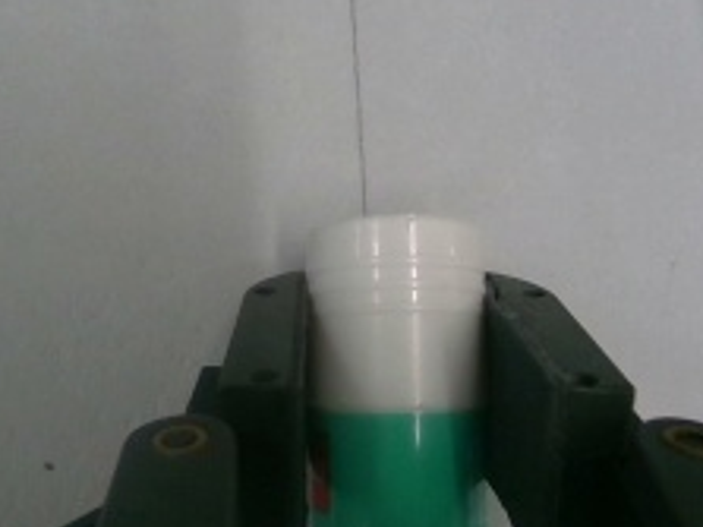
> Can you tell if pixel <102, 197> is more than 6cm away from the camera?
yes
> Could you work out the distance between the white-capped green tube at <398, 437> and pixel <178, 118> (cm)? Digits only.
6.5
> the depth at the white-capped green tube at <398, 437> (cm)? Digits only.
8.0
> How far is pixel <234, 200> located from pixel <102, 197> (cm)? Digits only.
2.1
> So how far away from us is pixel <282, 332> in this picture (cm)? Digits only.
7.9
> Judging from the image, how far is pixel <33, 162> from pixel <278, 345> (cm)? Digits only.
6.0
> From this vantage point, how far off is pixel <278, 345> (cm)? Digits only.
7.6
